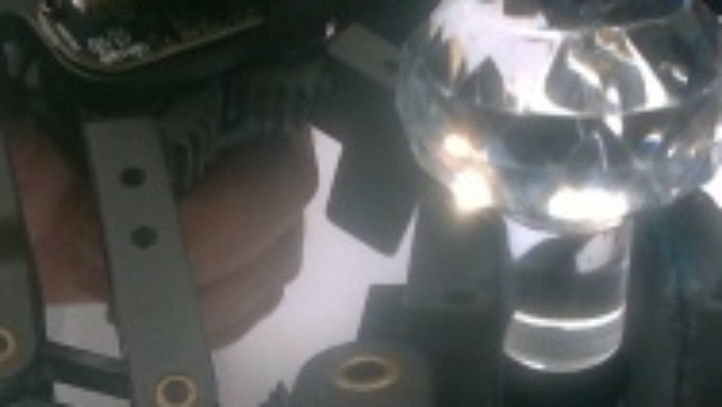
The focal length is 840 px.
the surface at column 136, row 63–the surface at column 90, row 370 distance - 5.1 centimetres
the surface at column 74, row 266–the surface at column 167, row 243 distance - 4.3 centimetres
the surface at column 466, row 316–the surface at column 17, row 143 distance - 11.4 centimetres
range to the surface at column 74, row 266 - 17.5 centimetres
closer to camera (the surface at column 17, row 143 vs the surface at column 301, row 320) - the surface at column 17, row 143
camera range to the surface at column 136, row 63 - 14.9 centimetres
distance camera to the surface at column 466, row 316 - 7.1 centimetres
